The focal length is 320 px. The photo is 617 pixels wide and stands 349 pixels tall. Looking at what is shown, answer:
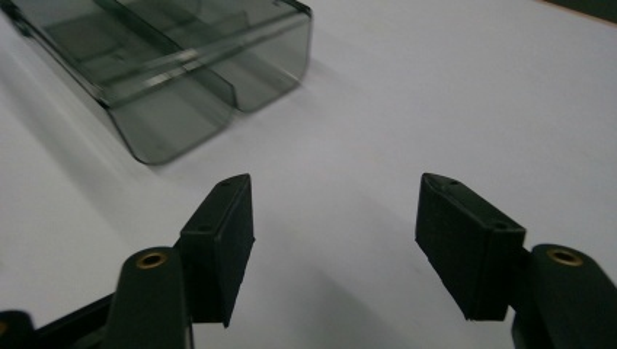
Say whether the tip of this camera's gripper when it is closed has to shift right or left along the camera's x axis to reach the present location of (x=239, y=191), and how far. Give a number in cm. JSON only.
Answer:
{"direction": "left", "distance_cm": 2.8}

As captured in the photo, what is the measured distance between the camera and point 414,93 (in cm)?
21.4

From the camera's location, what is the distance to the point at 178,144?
0.163 meters

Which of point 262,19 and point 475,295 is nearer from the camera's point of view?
point 475,295

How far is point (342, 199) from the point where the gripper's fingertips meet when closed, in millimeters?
46

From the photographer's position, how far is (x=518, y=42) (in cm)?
26.6

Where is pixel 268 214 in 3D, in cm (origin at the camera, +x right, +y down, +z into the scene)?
(-1.8, 1.8, 15.0)

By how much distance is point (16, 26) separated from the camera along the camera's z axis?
0.161m

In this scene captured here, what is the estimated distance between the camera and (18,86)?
0.198 meters

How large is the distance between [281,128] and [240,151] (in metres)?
0.029

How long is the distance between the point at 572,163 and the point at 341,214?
0.143 meters

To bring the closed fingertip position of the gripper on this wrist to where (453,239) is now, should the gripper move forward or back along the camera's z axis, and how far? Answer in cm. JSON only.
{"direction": "back", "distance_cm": 3.2}

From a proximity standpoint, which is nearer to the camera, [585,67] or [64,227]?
[64,227]

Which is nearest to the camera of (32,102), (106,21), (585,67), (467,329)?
(467,329)

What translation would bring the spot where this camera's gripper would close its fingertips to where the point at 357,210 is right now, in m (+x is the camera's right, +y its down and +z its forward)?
(0.015, 0.009, 0.041)

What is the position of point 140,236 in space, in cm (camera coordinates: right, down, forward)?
(-7.4, 2.7, 14.0)

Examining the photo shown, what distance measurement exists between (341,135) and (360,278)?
85 millimetres

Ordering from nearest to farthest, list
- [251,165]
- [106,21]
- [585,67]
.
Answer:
1. [251,165]
2. [106,21]
3. [585,67]

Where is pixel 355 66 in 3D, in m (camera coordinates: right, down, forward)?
(0.036, -0.080, 0.231)

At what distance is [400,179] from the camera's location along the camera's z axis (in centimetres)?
16.7

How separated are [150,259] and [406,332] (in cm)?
9.9

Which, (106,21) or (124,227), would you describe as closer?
(124,227)

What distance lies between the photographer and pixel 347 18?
278 millimetres

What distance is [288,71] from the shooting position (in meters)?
0.194

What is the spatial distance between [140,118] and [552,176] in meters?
0.213

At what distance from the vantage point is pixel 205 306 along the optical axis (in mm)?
67
